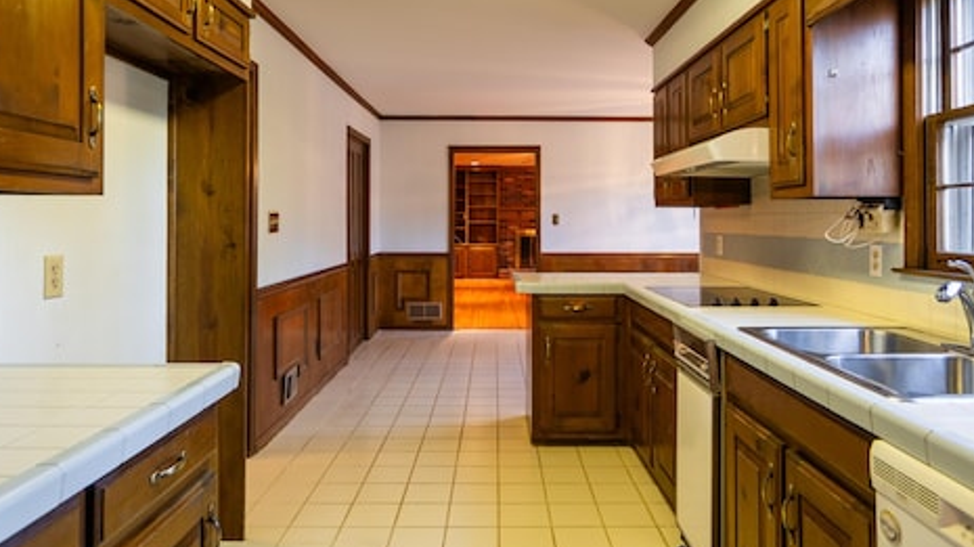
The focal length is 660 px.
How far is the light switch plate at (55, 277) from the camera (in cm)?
188.0
